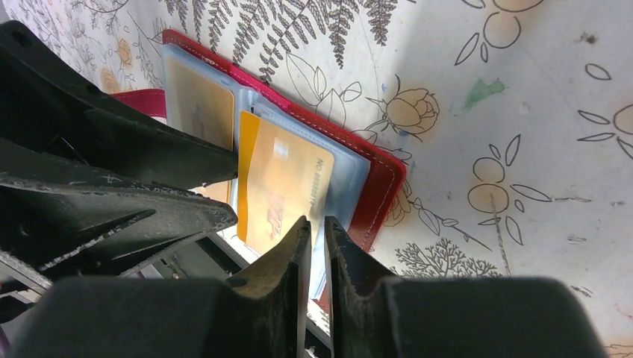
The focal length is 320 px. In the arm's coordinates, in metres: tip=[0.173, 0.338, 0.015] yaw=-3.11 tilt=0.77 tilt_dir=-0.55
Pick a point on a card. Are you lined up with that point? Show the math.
Card: at (284, 168)
Spot straight below the gripper: (321, 219)
Offset right in the picture ≈ -0.021 m
Offset up in the picture ≈ 0.021 m
Picture right, in the arm's axes = (cos(yaw), sin(yaw)) = (cos(-3.11), sin(-3.11)) = (-1.000, -0.032)
Picture up, in the arm's axes = (-sin(yaw), cos(yaw)) = (0.032, -1.000)
Move = offset right × picture right + offset up × picture up = -0.021 × (-1.000, -0.032) + 0.021 × (0.032, -1.000) = (0.022, -0.020) m
Goal = tip + move = (0.173, 0.338) + (0.022, -0.020) = (0.195, 0.318) m
Distance to move = √(0.022² + (-0.020)²) = 0.030 m
Lined up (within 0.02 m)? 0.030 ≥ 0.02, so no
